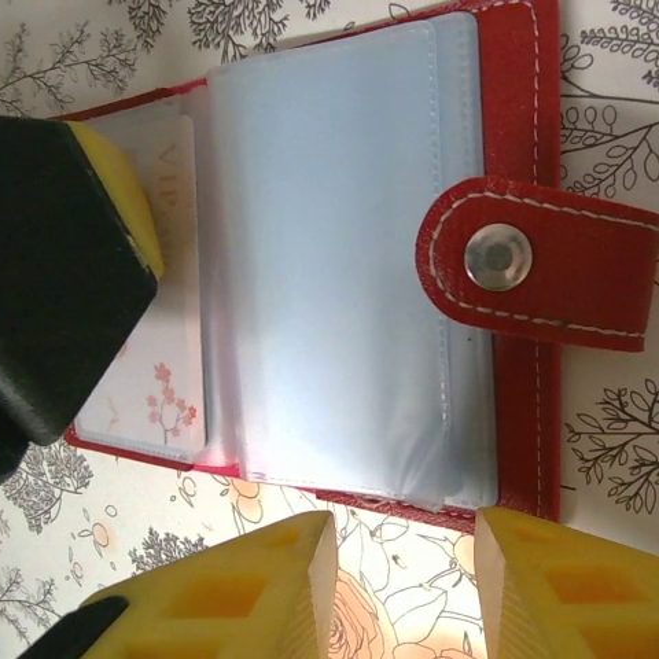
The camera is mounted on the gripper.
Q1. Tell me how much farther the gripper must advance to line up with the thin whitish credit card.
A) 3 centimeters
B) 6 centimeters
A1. B) 6 centimeters

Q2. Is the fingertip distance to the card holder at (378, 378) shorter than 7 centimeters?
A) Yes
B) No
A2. A) Yes

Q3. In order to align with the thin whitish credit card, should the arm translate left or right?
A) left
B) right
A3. A) left

